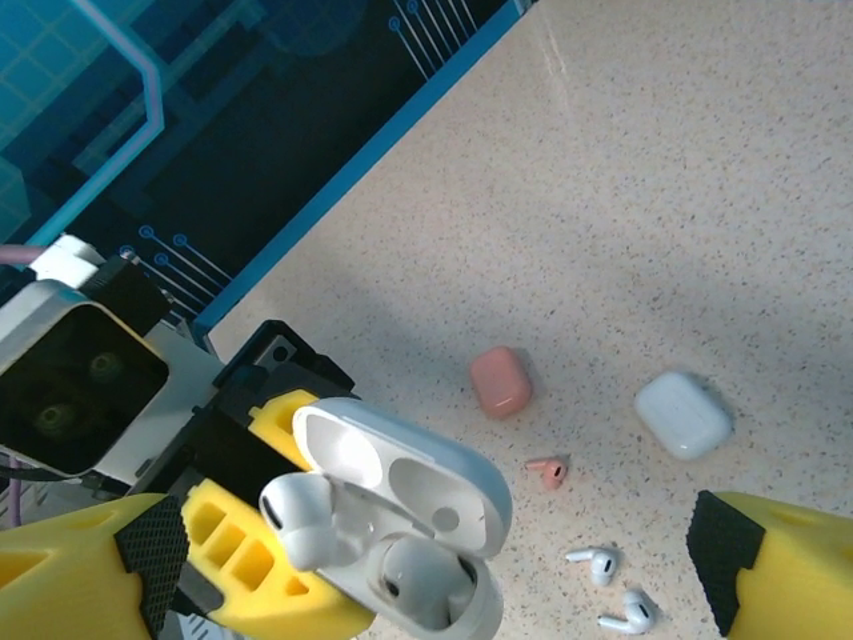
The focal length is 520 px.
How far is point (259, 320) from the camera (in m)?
0.68
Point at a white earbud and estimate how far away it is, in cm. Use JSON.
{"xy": [637, 606], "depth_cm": 31.0}
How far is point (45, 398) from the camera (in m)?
0.14
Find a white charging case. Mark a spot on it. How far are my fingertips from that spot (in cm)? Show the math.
Where the fingertips would meet: pixel (436, 519), depth ≈ 9.3 cm
White charging case: pixel (407, 480), depth ≈ 11.8 cm
Ahead = object depth - fingertip depth = 11.8 - 9.3 = 2.5 cm
Right of the fingertips ≈ -0.6 cm
Down from the fingertips ≈ 0.1 cm
Straight-line distance = sqrt(ahead^2 + right^2 + down^2) = sqrt(2.5^2 + (-0.6)^2 + 0.1^2) = 2.6 cm
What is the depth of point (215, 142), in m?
0.68
